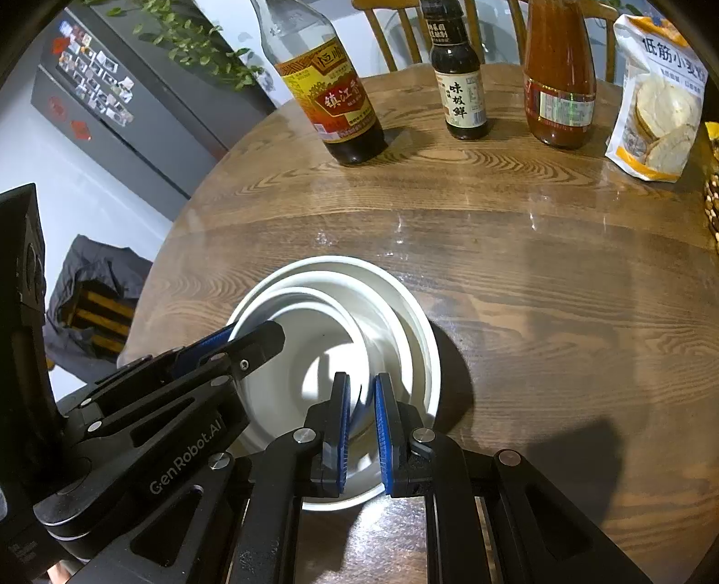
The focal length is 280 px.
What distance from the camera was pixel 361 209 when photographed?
0.251 m

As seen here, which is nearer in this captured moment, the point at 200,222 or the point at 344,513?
the point at 344,513

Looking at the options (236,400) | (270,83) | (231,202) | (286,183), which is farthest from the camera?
(270,83)

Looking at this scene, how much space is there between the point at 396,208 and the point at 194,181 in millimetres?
1285

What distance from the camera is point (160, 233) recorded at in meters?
1.516

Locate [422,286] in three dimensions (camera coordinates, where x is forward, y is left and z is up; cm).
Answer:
(19.9, -4.5, 0.4)

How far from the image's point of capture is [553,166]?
0.646 ft

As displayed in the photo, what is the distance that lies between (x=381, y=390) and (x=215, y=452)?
64mm

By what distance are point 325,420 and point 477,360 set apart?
0.116 meters

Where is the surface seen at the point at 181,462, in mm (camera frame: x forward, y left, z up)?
(54, 48, -45)

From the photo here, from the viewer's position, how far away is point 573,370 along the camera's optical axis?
0.136 meters

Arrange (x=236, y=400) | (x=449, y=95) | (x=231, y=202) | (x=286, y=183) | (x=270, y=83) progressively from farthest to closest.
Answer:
(x=270, y=83) → (x=231, y=202) → (x=286, y=183) → (x=449, y=95) → (x=236, y=400)

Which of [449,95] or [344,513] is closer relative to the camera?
[344,513]

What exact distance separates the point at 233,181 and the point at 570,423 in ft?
1.586

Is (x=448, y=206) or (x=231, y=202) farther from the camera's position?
(x=231, y=202)

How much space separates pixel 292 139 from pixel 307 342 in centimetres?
33.3

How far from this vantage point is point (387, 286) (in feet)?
0.471

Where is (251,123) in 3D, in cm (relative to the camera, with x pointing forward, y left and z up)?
(108.0, 50.1, 80.0)

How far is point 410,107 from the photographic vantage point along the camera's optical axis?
0.303 meters

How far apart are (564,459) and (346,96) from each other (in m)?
0.321

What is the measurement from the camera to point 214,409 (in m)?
0.072

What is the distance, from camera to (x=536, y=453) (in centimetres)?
12.5

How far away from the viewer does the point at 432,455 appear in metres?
0.067
